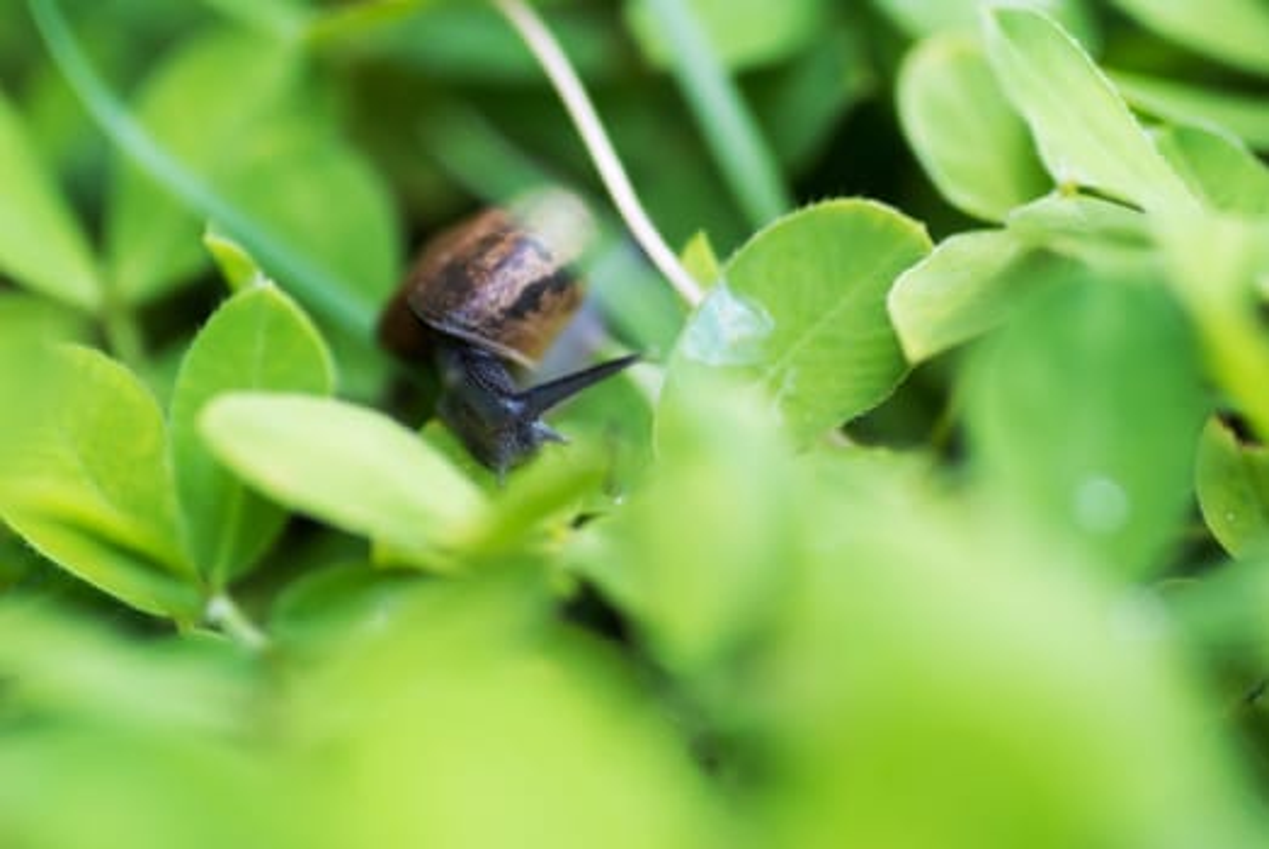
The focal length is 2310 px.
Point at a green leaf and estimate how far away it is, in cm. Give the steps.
Pixel: (226, 367)
Opposite edges: (209, 583), (265, 285)
Size in pixels = √((265 − 209)² + (583 − 285)²) = 303 px
Real size ≈ 2.2 cm
Depth = focal length × real size / size in pixels = 2310 × 2.2 / 303 = 16.8 cm
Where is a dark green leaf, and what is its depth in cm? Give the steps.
Pixel: (806, 314)
Opposite edges: (663, 406), (911, 219)
Size in pixels = √((911 − 663)² + (406 − 219)²) = 311 px
Real size ≈ 2.3 cm
Depth = focal length × real size / size in pixels = 2310 × 2.3 / 311 = 17.1 cm
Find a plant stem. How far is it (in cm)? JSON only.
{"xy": [122, 333], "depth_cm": 22.3}
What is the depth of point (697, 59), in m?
0.226
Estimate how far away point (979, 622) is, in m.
0.118
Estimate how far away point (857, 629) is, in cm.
12.0
